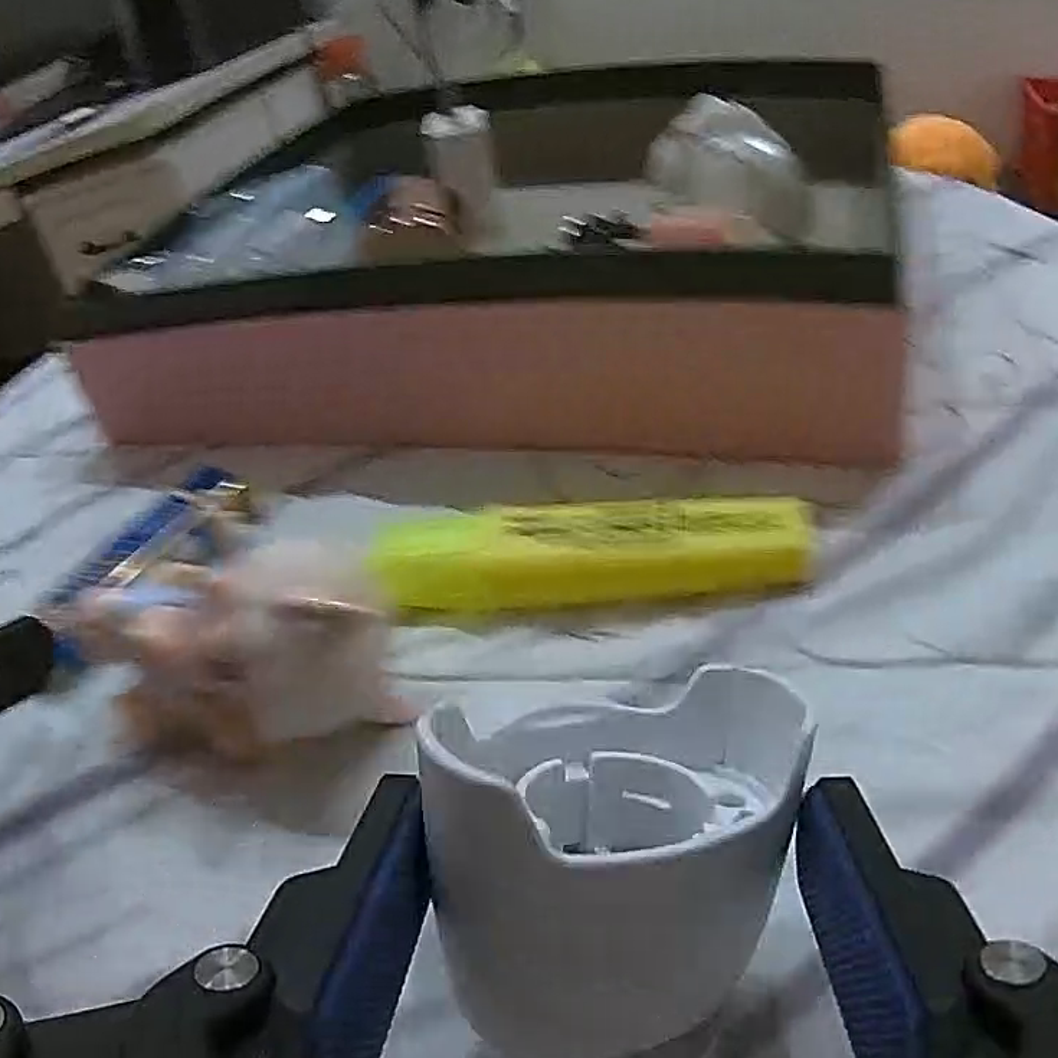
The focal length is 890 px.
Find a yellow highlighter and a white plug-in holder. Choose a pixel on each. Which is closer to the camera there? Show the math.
Yellow highlighter: pixel (488, 560), depth ~ 19.2 cm
White plug-in holder: pixel (576, 950), depth ~ 9.3 cm
Comparison: 9.3 < 19.2
Closer to the camera: white plug-in holder
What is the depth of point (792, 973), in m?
0.127
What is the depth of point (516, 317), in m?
0.214
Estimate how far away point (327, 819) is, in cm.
16.1
